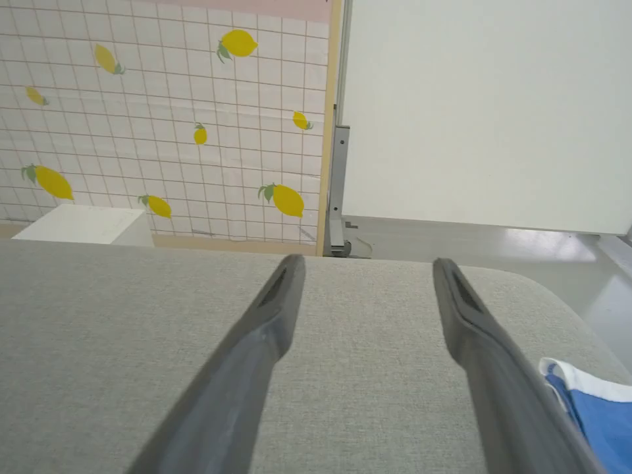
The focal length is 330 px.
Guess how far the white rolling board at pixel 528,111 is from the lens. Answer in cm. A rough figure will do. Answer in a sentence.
The distance from the camera to the white rolling board at pixel 528,111 is 89 cm.
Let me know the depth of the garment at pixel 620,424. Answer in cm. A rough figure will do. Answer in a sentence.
The range from the camera to the garment at pixel 620,424 is 19 cm.
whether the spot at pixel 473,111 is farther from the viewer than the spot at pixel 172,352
Yes
